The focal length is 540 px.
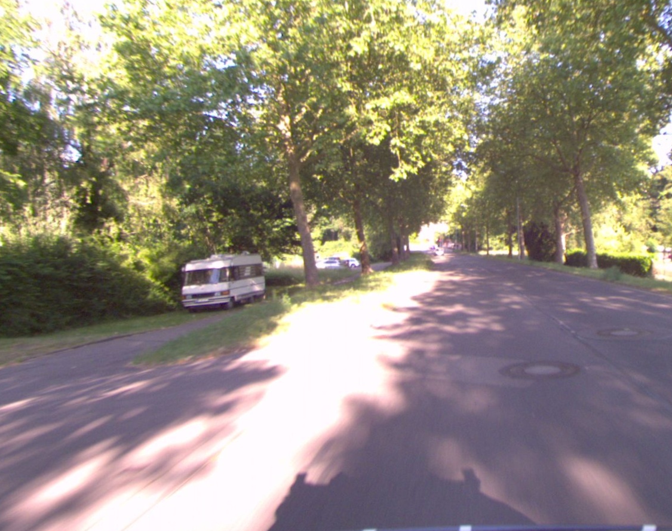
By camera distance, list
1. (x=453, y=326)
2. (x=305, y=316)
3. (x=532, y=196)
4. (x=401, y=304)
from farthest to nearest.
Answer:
1. (x=532, y=196)
2. (x=401, y=304)
3. (x=305, y=316)
4. (x=453, y=326)

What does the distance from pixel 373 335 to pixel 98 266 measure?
1710 centimetres

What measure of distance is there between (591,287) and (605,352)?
11.6 metres

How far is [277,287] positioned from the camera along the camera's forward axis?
44003 millimetres

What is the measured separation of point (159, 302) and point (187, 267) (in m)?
2.36

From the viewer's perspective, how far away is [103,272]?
2523cm

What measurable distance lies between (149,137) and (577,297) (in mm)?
17430

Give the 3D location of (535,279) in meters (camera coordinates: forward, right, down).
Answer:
(23.03, 9.07, 0.64)

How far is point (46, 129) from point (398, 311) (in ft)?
52.3

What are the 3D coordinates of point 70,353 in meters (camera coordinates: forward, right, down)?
(16.81, -6.71, 2.33)

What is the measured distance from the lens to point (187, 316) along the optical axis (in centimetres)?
2659

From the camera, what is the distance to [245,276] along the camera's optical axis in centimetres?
2979

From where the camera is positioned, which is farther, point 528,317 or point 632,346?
point 528,317

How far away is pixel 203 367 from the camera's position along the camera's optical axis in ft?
34.9

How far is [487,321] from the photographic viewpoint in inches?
462

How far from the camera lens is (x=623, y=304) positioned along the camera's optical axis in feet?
41.1

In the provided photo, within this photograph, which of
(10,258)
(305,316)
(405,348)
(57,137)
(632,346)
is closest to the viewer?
(632,346)

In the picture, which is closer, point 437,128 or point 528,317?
point 528,317

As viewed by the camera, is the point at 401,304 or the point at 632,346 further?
the point at 401,304

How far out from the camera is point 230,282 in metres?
27.7

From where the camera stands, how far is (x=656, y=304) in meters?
12.0

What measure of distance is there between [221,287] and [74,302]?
5651 millimetres

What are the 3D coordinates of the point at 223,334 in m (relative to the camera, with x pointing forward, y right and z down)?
(12.77, -2.20, 1.48)
